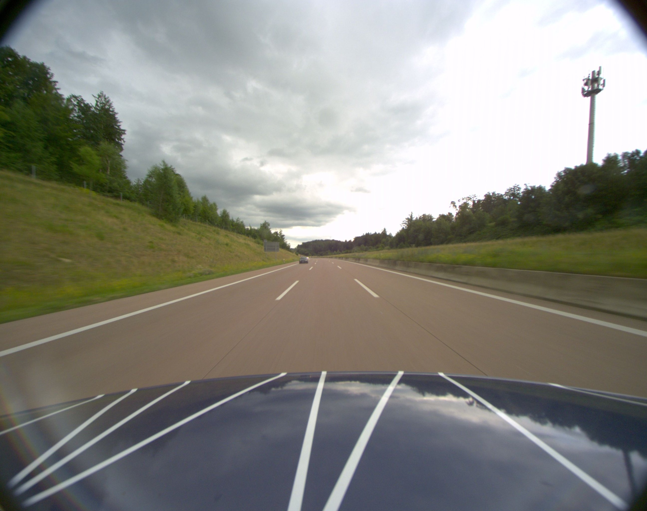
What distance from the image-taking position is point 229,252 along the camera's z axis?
129 ft

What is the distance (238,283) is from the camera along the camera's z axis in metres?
14.8

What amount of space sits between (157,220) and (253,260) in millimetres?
16850

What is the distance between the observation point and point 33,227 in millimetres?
15057

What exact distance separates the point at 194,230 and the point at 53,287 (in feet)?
110

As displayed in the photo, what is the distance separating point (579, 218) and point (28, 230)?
71007 mm

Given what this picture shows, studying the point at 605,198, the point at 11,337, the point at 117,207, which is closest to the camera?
the point at 11,337

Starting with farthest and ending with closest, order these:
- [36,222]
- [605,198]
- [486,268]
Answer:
[605,198] → [36,222] → [486,268]

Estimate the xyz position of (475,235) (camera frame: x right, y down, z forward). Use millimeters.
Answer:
(45857, -6805, 68903)

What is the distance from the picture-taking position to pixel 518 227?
5563 centimetres

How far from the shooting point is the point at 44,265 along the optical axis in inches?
473

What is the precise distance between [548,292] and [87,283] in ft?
67.0

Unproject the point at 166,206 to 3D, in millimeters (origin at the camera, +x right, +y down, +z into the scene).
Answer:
(-25412, -8149, 36371)

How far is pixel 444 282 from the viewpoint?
472 inches

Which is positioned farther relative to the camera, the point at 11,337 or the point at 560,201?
the point at 560,201

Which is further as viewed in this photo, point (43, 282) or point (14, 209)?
point (14, 209)

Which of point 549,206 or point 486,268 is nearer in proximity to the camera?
point 486,268

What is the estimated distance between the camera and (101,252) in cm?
1660

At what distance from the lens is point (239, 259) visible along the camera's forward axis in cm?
3879

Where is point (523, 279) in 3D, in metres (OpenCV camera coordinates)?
(6.64, 0.72, 7.60)

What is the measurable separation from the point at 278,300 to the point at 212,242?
37.7 metres

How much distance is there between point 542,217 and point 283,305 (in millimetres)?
58271

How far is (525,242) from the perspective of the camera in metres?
39.5
